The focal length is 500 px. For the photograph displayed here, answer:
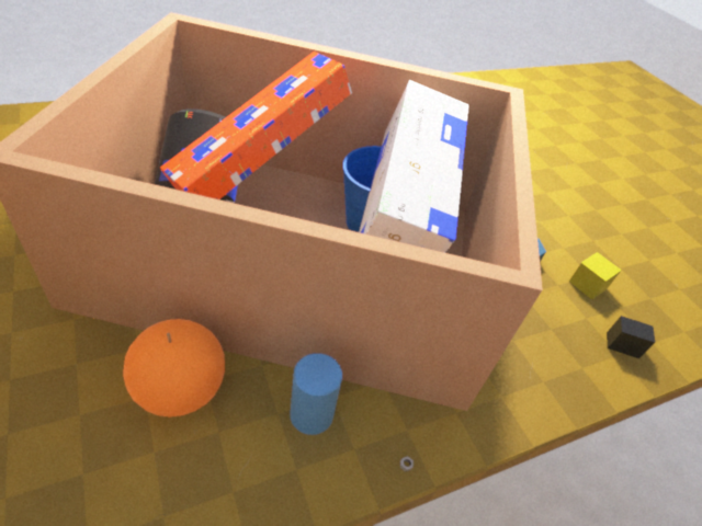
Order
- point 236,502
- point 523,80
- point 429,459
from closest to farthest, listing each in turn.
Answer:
point 236,502 < point 429,459 < point 523,80

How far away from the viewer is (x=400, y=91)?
0.557 meters

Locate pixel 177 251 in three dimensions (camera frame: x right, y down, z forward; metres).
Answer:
(-0.132, -0.009, 0.380)

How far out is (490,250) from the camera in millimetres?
450

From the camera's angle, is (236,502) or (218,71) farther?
(218,71)

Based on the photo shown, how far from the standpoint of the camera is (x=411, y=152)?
45.6 centimetres

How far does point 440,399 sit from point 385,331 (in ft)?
0.333

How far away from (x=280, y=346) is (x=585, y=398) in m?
0.296

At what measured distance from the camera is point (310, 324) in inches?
16.19

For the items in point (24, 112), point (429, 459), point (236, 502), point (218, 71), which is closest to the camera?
point (236, 502)

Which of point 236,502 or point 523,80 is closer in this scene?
point 236,502

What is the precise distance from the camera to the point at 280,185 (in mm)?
640

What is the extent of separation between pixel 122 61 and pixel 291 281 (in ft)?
0.921

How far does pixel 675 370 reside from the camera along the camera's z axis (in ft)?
1.703

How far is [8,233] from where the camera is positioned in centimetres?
52.9

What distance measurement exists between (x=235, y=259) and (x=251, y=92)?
0.300m

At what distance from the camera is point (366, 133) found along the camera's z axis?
0.602 m

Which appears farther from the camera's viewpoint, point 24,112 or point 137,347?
point 24,112

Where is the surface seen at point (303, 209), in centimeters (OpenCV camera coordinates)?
(-5.9, -6.5, 61.3)

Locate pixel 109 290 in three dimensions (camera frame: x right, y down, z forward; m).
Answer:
(-0.210, 0.024, 0.435)

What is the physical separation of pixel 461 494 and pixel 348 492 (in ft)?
3.490

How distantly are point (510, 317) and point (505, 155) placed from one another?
7.72 inches

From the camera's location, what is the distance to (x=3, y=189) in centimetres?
37.0
